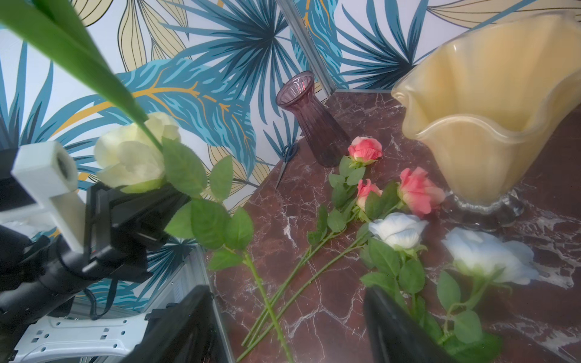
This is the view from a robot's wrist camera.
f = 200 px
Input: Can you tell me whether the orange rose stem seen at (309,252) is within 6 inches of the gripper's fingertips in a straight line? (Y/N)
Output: N
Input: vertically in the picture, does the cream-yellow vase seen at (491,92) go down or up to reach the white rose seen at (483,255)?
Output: Down
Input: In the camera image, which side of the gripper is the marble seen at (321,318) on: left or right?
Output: Right
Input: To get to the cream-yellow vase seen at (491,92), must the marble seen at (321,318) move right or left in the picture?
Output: Right
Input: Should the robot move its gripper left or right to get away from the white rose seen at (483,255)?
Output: Left
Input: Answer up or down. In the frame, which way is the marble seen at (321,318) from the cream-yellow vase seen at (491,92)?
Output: Down
